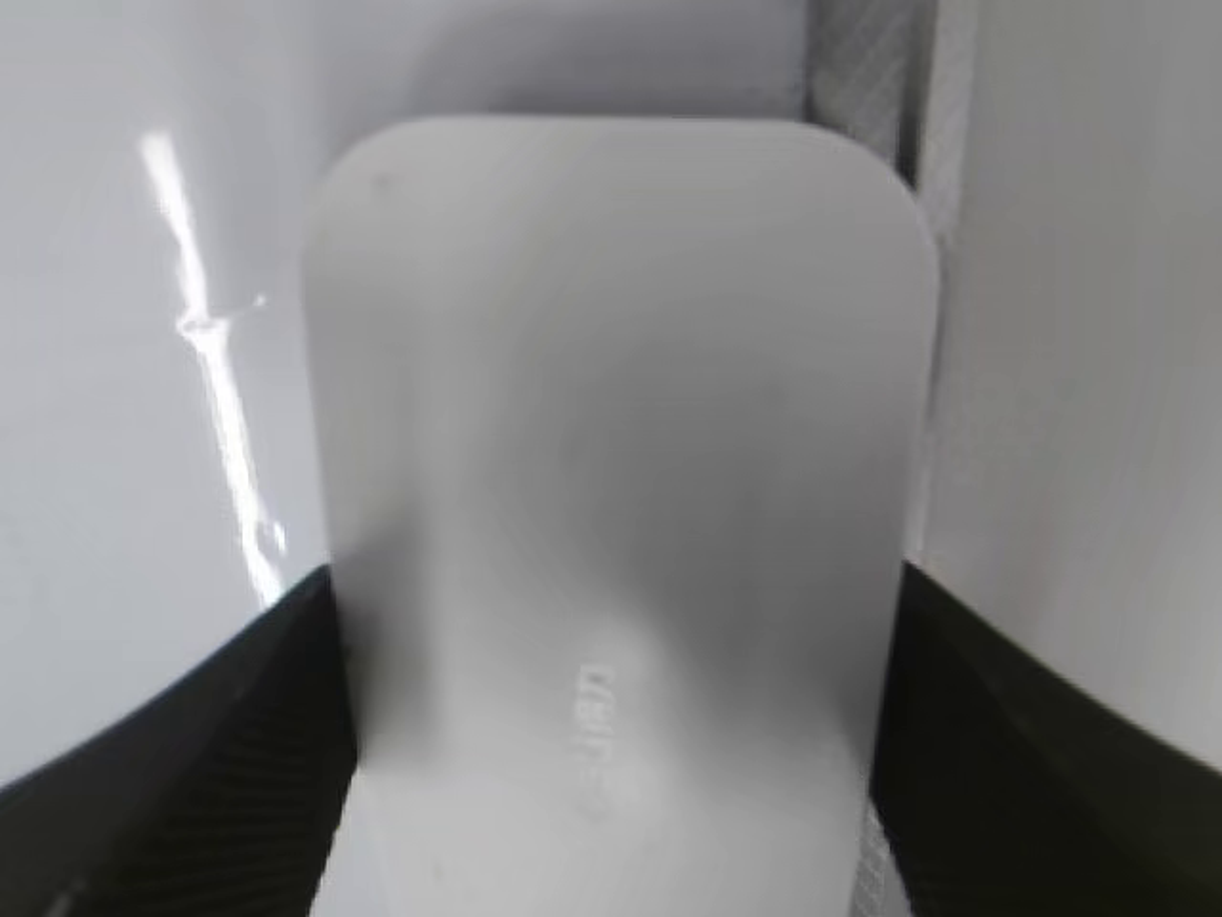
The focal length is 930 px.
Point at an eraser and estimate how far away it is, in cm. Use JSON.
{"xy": [621, 497], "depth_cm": 10.1}
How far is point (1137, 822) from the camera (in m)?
0.066
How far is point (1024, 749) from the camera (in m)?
0.076
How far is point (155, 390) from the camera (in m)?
0.150
